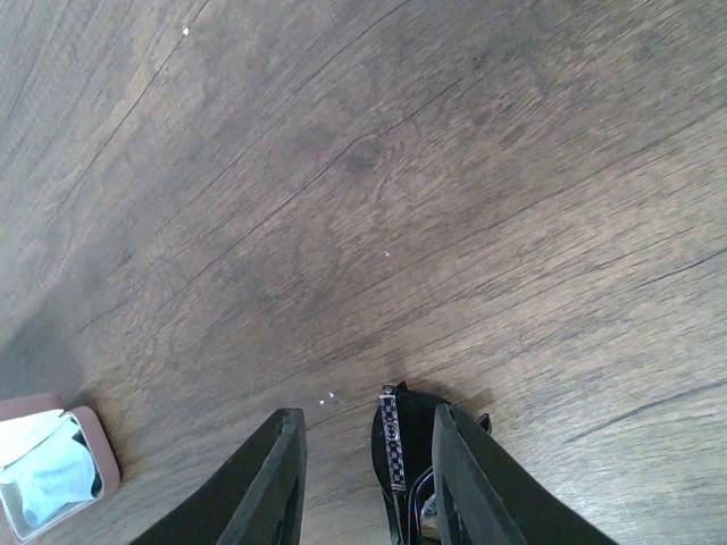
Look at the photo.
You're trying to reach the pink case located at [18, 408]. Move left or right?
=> Left
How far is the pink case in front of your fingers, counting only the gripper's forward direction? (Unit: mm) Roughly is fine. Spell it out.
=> One hundred fifty-eight millimetres
